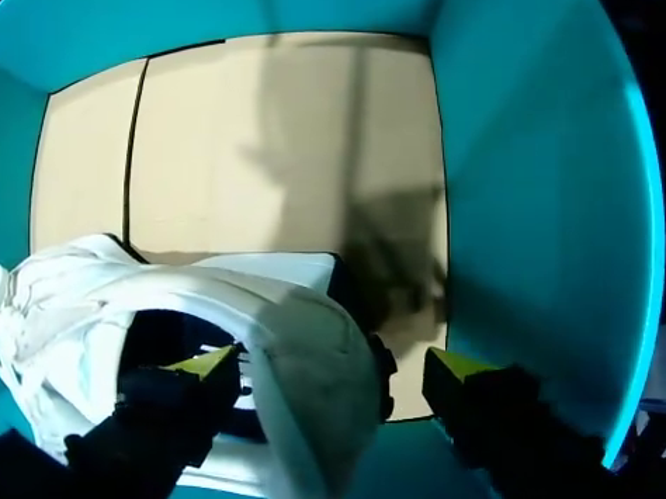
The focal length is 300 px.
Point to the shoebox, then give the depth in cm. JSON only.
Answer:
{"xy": [531, 191], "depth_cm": 8.9}

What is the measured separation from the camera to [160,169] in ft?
0.559

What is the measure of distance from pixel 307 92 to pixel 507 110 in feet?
0.401

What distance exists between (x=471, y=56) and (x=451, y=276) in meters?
0.126

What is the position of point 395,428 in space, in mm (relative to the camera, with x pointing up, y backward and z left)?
(-119, -170, -40)

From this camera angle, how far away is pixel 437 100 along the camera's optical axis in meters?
0.171

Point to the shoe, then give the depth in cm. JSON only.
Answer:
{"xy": [278, 323], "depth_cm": 8.4}

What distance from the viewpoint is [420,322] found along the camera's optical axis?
175mm

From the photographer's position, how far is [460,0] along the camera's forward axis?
4.28 inches

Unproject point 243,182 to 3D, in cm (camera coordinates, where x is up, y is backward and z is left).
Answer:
(4.0, -17.1, 5.4)

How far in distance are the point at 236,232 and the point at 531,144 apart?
0.158 metres

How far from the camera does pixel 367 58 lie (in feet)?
0.554

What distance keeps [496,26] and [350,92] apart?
0.336ft

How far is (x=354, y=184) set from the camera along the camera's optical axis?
172mm

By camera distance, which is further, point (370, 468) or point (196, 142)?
point (196, 142)

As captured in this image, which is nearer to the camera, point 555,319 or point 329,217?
point 555,319

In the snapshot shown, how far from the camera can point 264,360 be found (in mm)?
72

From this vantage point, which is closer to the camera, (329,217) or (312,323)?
(312,323)

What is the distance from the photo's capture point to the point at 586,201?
6.2cm
